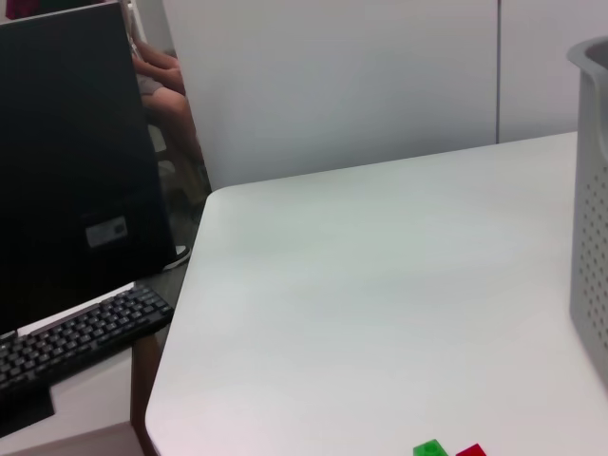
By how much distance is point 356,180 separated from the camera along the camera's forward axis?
68.2cm

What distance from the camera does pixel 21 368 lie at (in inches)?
29.66

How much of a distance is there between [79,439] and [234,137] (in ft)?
1.350

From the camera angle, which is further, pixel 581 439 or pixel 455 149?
pixel 455 149

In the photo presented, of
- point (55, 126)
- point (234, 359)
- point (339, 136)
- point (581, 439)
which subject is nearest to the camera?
point (581, 439)

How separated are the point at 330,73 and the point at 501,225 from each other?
0.297 m

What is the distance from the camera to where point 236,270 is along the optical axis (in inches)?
21.66

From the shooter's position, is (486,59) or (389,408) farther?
(486,59)

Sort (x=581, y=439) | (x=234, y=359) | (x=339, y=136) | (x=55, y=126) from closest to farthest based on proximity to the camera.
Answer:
1. (x=581, y=439)
2. (x=234, y=359)
3. (x=55, y=126)
4. (x=339, y=136)

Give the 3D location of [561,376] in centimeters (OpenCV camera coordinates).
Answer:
(16.2, 9.4, 37.3)

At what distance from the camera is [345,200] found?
64.1 cm

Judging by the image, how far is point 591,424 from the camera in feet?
1.110

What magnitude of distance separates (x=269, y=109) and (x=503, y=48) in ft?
0.968

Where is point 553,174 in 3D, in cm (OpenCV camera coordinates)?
(26.1, -6.1, 62.1)

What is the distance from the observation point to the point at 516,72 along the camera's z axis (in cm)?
71.4

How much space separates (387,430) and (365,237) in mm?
240

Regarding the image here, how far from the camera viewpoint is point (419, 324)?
440mm

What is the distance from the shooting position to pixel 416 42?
695 mm

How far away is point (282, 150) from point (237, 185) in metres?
0.084

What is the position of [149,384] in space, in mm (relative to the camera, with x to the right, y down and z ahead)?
(-213, 204, 774)

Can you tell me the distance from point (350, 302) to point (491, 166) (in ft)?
0.938

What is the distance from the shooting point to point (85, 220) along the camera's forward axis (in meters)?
0.695
